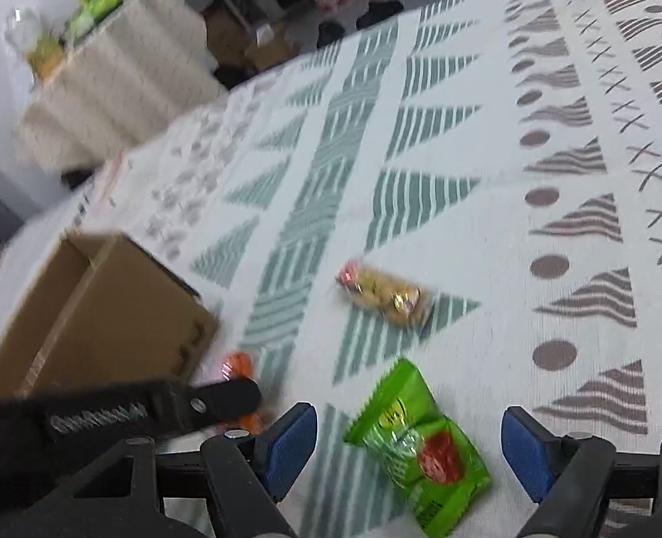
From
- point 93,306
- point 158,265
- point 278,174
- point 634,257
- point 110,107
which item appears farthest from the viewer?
point 110,107

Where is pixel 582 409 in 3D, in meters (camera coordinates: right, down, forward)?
(0.091, 0.051, 0.144)

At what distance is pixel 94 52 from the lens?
80.0 centimetres

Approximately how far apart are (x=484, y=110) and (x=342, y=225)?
0.125m

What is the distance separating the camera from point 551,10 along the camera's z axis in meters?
0.327

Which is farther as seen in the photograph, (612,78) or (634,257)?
(612,78)

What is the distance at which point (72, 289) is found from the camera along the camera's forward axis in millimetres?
353

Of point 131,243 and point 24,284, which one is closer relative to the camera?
point 131,243

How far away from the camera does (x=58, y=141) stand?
0.897 m

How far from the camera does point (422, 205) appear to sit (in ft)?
0.871

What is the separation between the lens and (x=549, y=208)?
21.2 centimetres

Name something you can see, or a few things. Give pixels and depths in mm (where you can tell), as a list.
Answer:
- biscuit pack [386,291]: 216 mm
- orange snack [238,368]
- box [99,316]: 235 mm

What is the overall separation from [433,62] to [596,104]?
0.180 meters

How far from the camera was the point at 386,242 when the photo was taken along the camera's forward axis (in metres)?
0.263

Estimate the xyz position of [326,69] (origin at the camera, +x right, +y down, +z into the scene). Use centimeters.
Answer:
(-1.3, -24.0, 51.8)

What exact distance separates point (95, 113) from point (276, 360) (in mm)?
888

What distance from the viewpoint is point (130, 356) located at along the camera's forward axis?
0.812ft

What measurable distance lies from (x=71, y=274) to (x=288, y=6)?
3302mm
